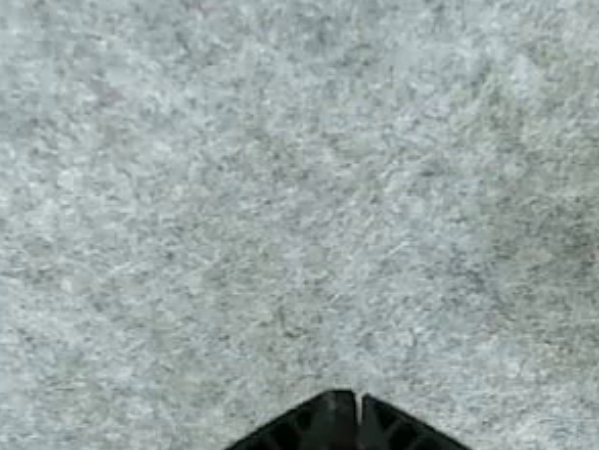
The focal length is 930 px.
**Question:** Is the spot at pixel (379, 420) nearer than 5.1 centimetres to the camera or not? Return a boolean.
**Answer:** False

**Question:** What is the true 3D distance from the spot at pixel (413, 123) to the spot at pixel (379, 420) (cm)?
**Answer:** ~5.4 centimetres.

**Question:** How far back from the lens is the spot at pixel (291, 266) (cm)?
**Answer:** ~17.1 centimetres.

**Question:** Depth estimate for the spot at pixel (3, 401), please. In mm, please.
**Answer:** ~188 millimetres.

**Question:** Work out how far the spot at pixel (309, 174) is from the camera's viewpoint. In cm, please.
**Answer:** ~16.2 centimetres.

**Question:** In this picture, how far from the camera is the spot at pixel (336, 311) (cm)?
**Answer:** ~17.4 centimetres.

